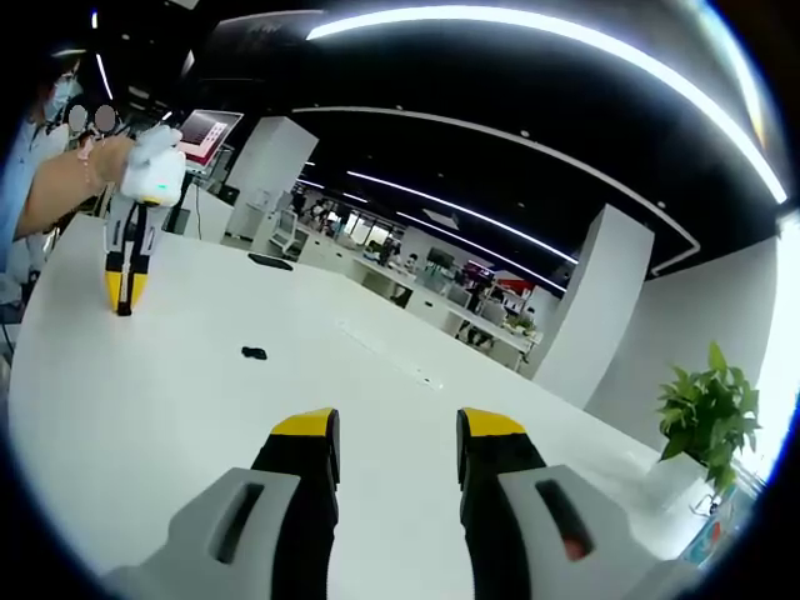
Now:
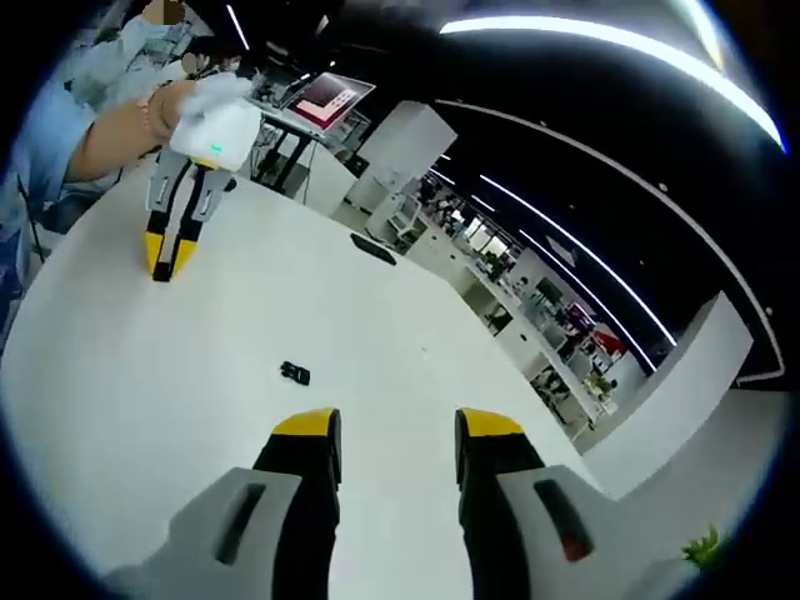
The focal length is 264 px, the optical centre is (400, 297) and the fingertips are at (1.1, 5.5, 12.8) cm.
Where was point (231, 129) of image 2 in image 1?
[170, 169]
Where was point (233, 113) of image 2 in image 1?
[169, 156]
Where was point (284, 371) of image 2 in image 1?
[245, 353]
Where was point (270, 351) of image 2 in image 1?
[230, 344]
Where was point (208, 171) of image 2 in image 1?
[150, 210]
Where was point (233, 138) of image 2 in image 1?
[172, 176]
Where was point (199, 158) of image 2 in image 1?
[149, 196]
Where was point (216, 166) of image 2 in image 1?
[162, 202]
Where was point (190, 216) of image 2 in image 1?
[139, 253]
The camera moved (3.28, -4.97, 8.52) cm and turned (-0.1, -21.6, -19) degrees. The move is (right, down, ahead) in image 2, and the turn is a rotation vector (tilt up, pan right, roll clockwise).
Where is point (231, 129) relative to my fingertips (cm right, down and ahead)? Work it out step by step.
Same point in image 1: (170, 169)
Lens distortion: too large to triangulate
Depth ≈ 14.4 cm
Right of the camera ≈ -13.3 cm
Down from the camera ≈ -13.3 cm
From the fingertips = (right, down, depth) − fingertips = (-13.3, -13.3, 14.4) − (1.1, 5.5, 12.8) = (-14.4, -18.8, 1.6) cm
Between the fingers? no
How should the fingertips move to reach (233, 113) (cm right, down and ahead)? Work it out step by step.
Same point in image 1: (169, 156)
Lens distortion: too large to triangulate
Depth ≈ 13.7 cm
Right of the camera ≈ -13.2 cm
Down from the camera ≈ -14.6 cm
From the fingertips = (right, down, depth) − fingertips = (-13.2, -14.6, 13.7) − (1.1, 5.5, 12.8) = (-14.3, -20.1, 0.9) cm
Between the fingers? no
